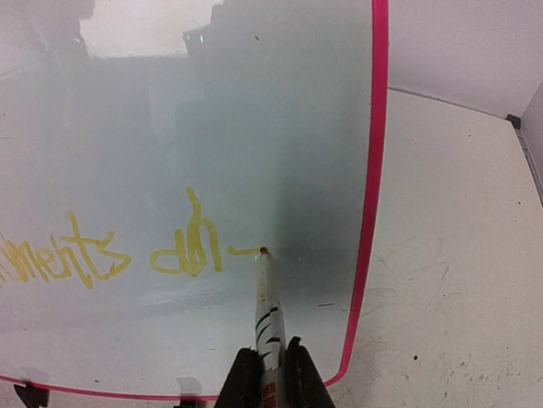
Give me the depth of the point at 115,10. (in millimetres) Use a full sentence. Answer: The depth of the point at 115,10 is 90 millimetres.
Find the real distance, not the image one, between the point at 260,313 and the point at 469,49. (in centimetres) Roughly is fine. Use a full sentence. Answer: The distance of the point at 260,313 from the point at 469,49 is about 51 centimetres.
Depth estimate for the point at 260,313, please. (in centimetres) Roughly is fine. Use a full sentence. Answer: The point at 260,313 sits 11 centimetres from the camera.
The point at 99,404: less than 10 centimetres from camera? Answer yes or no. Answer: no
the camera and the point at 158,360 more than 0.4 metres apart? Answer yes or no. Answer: no
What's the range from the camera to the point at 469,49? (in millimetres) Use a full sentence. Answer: The range from the camera to the point at 469,49 is 395 millimetres.
